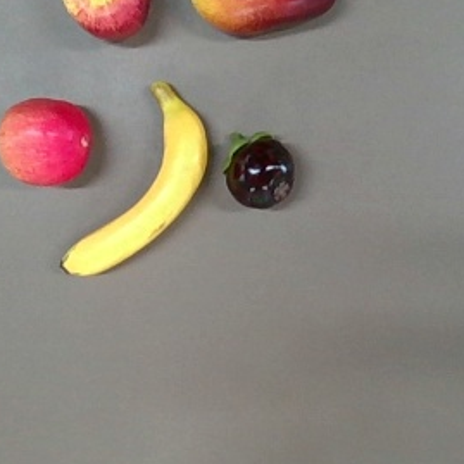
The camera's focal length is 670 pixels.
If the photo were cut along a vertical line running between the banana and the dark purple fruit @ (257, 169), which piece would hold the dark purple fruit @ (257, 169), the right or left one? right
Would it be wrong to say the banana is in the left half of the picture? no
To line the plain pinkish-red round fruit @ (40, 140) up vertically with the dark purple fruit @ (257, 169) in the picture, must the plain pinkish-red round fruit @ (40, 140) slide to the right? yes
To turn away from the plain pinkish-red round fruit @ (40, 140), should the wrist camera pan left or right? right
